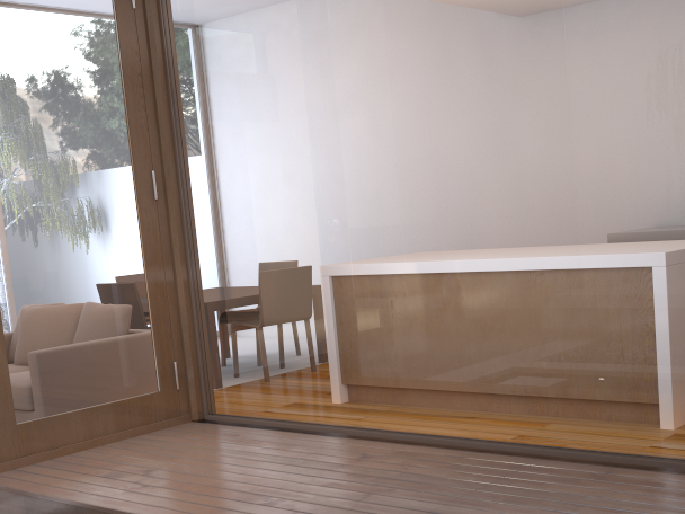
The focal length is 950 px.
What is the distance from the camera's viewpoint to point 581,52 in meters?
3.45

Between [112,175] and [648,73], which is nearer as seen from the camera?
[648,73]

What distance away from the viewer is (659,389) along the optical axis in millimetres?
3313

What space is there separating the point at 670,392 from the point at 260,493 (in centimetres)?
160

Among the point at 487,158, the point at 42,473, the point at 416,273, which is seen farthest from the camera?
the point at 42,473

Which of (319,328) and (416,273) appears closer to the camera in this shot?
(416,273)

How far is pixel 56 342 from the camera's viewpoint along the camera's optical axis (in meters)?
4.95

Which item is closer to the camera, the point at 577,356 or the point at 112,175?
the point at 577,356

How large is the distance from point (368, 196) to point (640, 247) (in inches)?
55.3

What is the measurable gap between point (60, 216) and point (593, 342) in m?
2.72

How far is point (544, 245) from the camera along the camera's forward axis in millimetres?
3648

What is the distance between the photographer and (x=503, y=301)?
12.6 feet

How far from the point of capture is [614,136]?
3.37 metres

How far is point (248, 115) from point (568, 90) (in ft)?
6.15

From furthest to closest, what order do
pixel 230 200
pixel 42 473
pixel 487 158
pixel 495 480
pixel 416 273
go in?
pixel 230 200
pixel 42 473
pixel 416 273
pixel 487 158
pixel 495 480

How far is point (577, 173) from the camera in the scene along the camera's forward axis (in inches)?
138

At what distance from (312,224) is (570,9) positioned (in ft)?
5.52

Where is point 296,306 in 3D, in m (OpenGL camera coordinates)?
(-0.20, -0.24, -4.77)

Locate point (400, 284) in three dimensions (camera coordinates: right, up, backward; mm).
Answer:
(258, -121, -4248)

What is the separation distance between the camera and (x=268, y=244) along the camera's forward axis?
4.88 metres

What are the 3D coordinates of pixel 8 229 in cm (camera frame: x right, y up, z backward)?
(-145, 11, -483)

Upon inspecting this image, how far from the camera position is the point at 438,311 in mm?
4094

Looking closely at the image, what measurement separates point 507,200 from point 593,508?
1.33m
